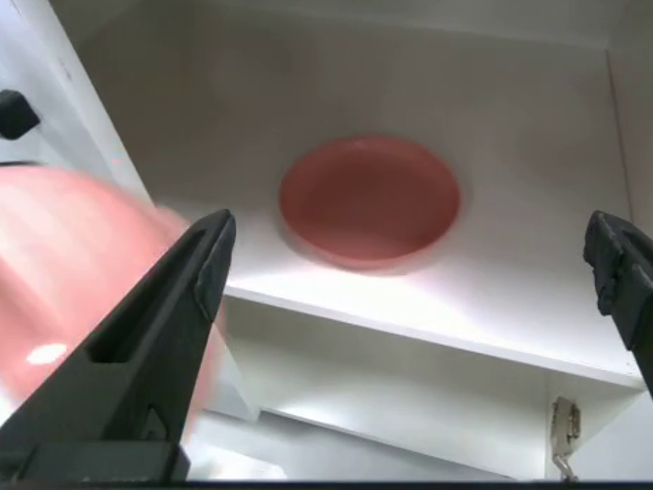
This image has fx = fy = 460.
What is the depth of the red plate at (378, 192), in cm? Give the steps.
Physical span: about 14.8 cm
Edge pixels: (299, 239), (437, 159)
Span in pixels = sqrt((437 - 299)^2 + (239 - 159)^2) = 160 px
Distance = focal length * physical span / span in pixels = 460 * 14.8 / 160 = 42.5 cm
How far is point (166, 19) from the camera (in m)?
0.627
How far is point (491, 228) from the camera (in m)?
0.412
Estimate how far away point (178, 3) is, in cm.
64.7
